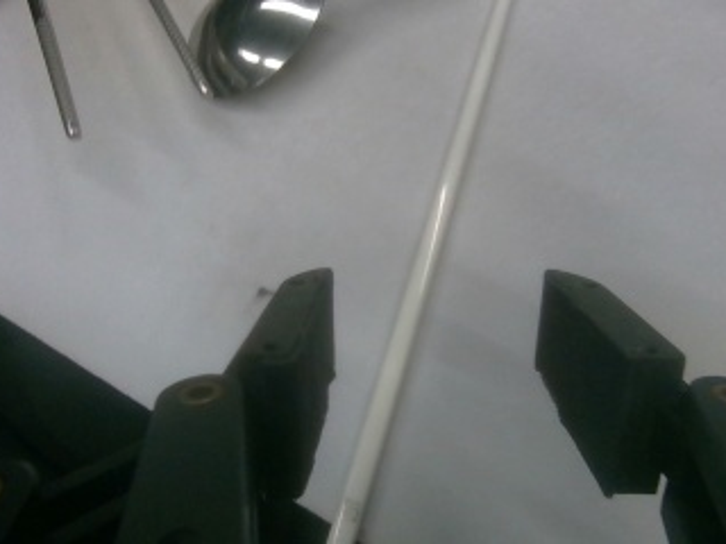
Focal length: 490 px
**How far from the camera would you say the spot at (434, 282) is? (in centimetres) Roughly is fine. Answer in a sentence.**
It's 14 centimeters away.

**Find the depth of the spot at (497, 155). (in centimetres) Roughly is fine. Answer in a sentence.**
I'd estimate 15 centimeters.

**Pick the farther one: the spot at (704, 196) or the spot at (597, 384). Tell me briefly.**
the spot at (704, 196)

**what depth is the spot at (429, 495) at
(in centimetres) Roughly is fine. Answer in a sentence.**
The spot at (429, 495) sits about 13 centimeters away.

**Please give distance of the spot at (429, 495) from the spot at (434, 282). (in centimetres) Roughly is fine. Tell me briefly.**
Straight line: 6 centimeters.

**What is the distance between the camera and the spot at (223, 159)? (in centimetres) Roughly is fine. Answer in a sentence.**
That's 16 centimeters.

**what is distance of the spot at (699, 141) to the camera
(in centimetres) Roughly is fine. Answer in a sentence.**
The spot at (699, 141) sits about 14 centimeters away.

